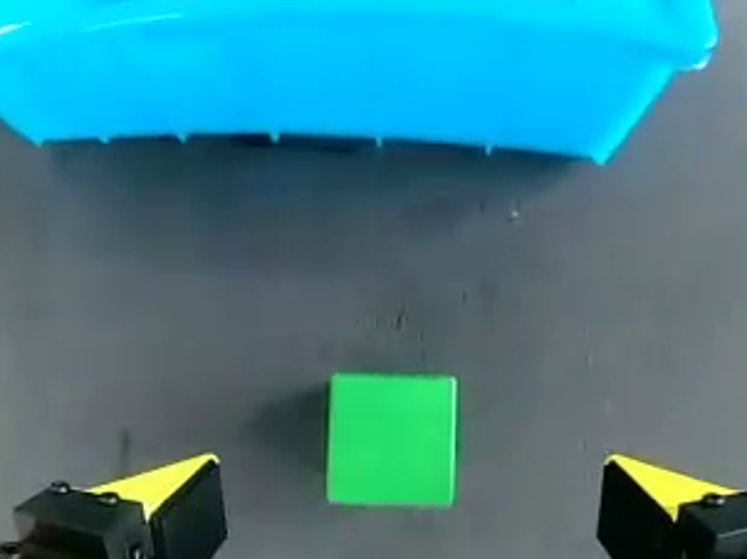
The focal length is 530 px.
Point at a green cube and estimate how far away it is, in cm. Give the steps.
Pixel: (394, 424)
Edge pixels: (327, 438), (453, 442)
Apparent size = sqrt((453 - 327)^2 + (442 - 438)^2) = 126 px
True size ≈ 2.9 cm
Distance from the camera = focal length * true size / apparent size = 530 * 2.9 / 126 = 12.2 cm
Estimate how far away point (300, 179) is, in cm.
15.9
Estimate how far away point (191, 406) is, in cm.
14.3
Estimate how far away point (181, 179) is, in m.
0.159
